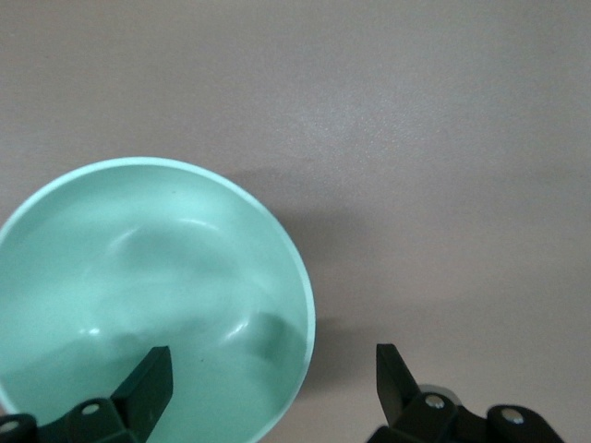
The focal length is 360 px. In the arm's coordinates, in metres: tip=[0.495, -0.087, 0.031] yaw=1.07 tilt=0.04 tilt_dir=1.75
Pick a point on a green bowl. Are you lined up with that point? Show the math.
Green bowl: at (138, 277)
Spot straight below the gripper: (275, 340)
Offset right in the picture ≈ -0.071 m
Offset up in the picture ≈ 0.031 m
Picture right, in the arm's axes = (cos(yaw), sin(yaw)) = (cos(1.07), sin(1.07)) = (0.480, 0.877)
Picture up, in the arm's axes = (-sin(yaw), cos(yaw)) = (-0.877, 0.480)
Move = offset right × picture right + offset up × picture up = -0.071 × (0.480, 0.877) + 0.031 × (-0.877, 0.480) = (-0.061, -0.047) m
New position = tip + move = (0.495, -0.087) + (-0.061, -0.047) = (0.434, -0.134) m
Length of the move = √((-0.061)² + (-0.047)²) = 0.077 m
Lined up (within 0.02 m)? 0.077 ≥ 0.02, so no
